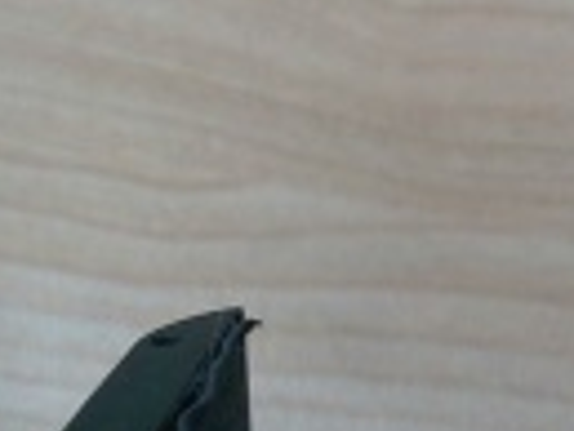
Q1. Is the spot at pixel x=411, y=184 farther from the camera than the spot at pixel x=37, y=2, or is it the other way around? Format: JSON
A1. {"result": "spot at pixel x=37, y=2"}

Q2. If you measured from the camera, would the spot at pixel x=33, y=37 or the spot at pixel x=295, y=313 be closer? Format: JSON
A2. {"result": "spot at pixel x=295, y=313"}

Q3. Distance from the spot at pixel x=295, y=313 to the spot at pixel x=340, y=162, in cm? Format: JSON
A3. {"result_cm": 3.0}

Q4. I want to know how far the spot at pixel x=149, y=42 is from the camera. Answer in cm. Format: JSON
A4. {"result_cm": 18.2}

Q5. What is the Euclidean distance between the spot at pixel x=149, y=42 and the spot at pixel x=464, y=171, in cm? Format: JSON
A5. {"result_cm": 6.2}

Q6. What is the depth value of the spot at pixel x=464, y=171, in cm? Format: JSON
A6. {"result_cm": 16.0}

